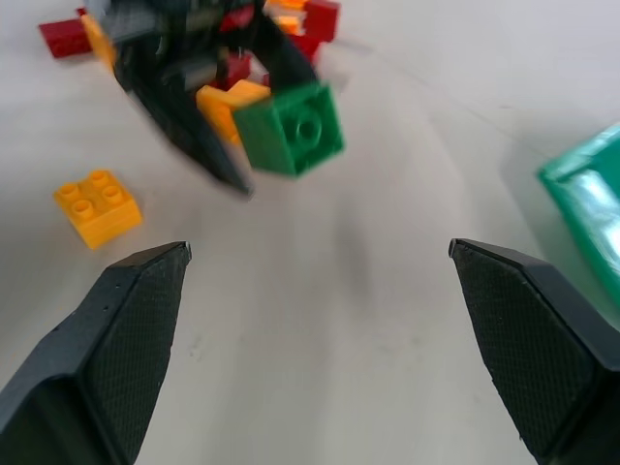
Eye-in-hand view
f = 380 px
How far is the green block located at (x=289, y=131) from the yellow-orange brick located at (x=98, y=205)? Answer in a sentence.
My estimate is 11.0 cm.
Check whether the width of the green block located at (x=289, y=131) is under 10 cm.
Yep.
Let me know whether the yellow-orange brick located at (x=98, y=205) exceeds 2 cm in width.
Yep.
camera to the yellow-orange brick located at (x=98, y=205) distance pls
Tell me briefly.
Maybe 19.6 cm.
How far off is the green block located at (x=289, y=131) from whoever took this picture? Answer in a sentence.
Its depth is about 15.9 cm.
